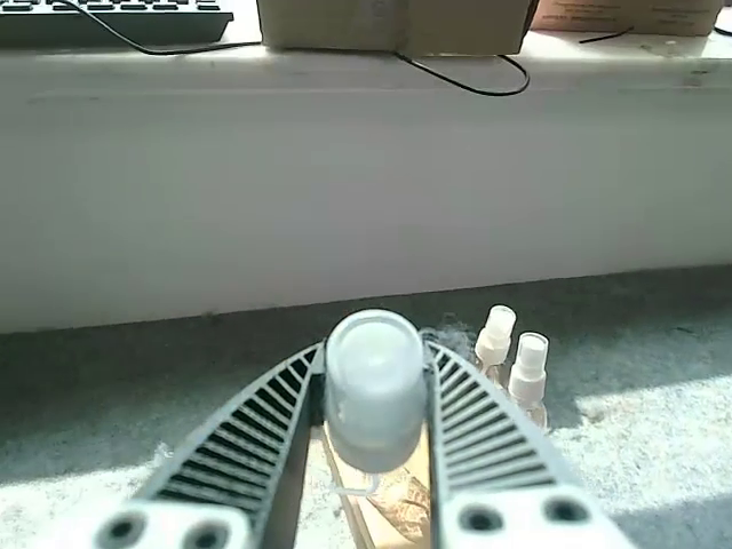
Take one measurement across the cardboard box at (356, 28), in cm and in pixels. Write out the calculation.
True size ≈ 18.8 cm
Edge pixels: (261, 28), (527, 28)
Size in the image = 527 - 261 = 266 px
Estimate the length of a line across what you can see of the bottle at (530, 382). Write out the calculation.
True size ≈ 2.4 cm
Edge pixels: (509, 382), (545, 382)
Size in the image = 545 - 509 = 36 px
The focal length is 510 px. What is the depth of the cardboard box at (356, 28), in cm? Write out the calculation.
Depth = focal length · true size / size in the image = 510 · 18.8 / 266 = 36.0 cm
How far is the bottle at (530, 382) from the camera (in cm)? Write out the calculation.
Depth = focal length · true size / size in the image = 510 · 2.4 / 36 = 34.0 cm
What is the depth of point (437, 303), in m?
0.546
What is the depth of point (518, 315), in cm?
53.7
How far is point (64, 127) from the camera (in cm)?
39.1
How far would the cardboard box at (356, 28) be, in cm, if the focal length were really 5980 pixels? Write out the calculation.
Depth = focal length · true size / size in the image = 5980 · 18.8 / 266 = 422.6 cm
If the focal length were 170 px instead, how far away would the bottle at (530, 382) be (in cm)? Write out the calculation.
Depth = focal length · true size / size in the image = 170 · 2.4 / 36 = 11.3 cm
